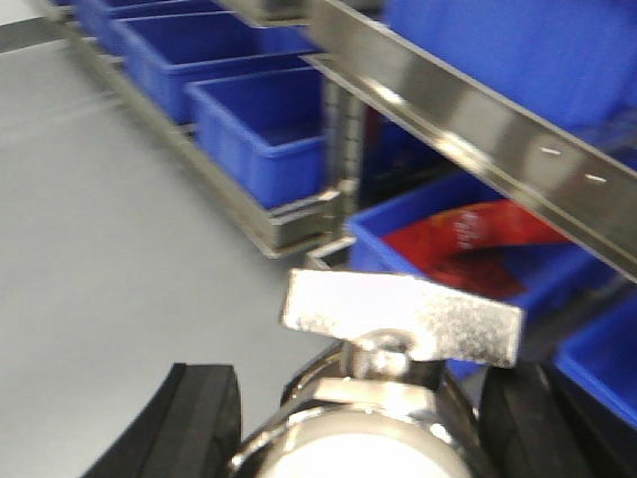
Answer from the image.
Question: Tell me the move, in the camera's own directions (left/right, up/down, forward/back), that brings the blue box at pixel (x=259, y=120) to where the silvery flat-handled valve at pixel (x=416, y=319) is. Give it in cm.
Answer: right 28.4, down 37.2 and back 142.1

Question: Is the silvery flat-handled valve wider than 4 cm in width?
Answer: nope

